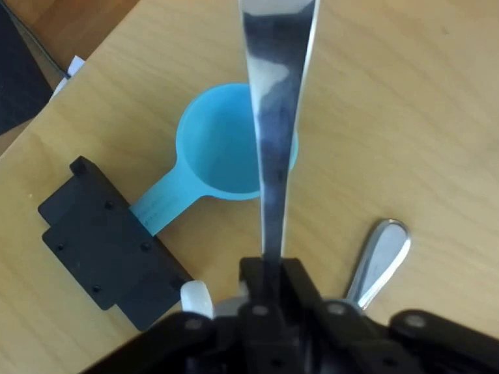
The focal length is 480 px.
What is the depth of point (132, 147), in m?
0.311
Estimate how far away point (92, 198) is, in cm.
25.8
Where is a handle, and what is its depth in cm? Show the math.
Location: (174, 193)
Opposite edges: (155, 184), (179, 213)
Size in the image = sqrt((179 - 155)**2 + (213 - 184)**2) = 38 px
Real size ~ 2.2 cm
Depth = focal length * real size / size in the image = 480 * 2.2 / 38 = 27.8 cm
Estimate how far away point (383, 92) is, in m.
0.327
